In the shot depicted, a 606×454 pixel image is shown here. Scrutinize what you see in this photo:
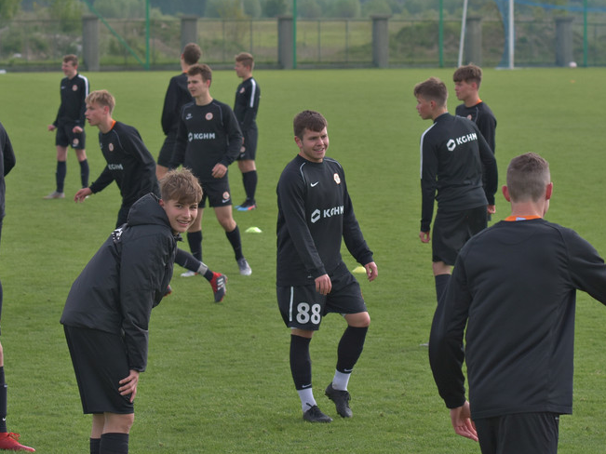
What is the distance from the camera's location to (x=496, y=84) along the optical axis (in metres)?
73.0

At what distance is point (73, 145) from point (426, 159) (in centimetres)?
1715

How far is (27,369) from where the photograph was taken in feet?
54.5

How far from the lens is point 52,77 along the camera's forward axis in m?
77.4

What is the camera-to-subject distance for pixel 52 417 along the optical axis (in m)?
14.3

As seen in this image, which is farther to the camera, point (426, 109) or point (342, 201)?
point (426, 109)

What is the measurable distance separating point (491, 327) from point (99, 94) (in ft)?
34.8

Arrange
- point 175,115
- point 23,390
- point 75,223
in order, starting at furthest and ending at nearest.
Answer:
point 75,223, point 175,115, point 23,390

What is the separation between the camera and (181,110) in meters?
22.7

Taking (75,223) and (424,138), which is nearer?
(424,138)

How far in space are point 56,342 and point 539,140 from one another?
2831cm

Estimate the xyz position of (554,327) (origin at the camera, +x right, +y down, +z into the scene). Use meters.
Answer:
(0.91, 0.37, 8.01)

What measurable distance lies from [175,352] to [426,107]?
2.82 m

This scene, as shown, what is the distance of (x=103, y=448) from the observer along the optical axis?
412 inches

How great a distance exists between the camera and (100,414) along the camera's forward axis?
10.7 meters

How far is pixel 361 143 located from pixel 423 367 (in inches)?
1105

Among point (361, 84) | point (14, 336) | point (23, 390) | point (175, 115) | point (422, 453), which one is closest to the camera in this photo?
point (422, 453)

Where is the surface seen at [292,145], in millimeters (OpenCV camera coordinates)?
(-201, -1598, 43581)

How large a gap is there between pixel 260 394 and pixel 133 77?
61735 millimetres

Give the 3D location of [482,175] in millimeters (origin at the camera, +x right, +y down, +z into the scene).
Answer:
(1454, -418, 17958)

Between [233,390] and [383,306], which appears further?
[383,306]

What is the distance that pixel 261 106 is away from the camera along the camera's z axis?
55259 mm

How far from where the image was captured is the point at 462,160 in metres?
17.4
